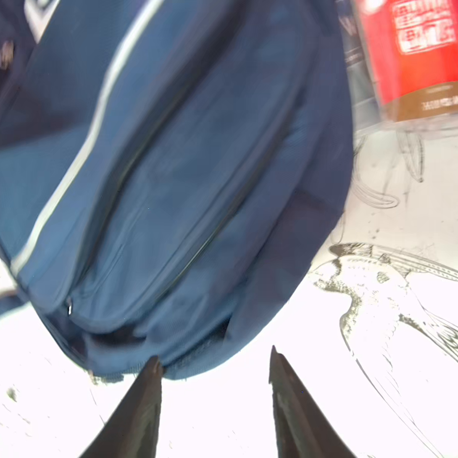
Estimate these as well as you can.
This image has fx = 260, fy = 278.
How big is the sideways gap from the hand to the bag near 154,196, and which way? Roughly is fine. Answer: 3 centimeters left
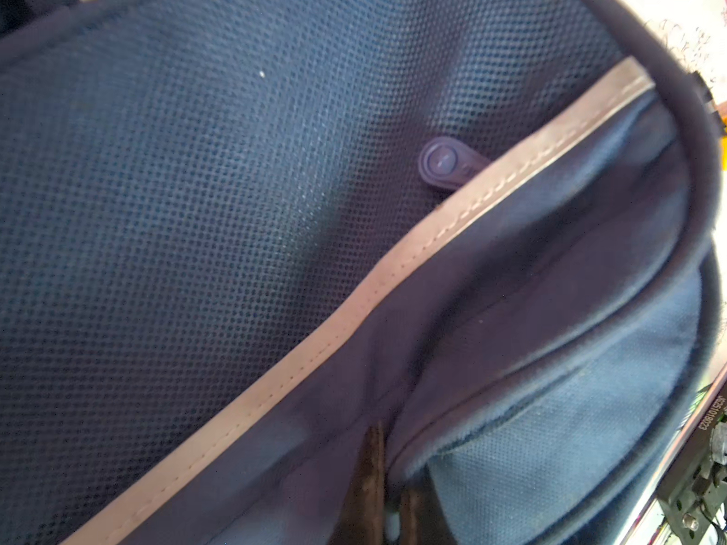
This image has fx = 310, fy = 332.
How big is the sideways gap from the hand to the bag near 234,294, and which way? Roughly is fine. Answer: 4 centimeters left
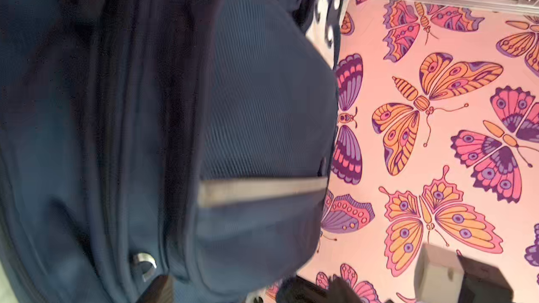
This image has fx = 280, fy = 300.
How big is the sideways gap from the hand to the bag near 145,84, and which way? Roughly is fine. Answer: 4 centimeters left
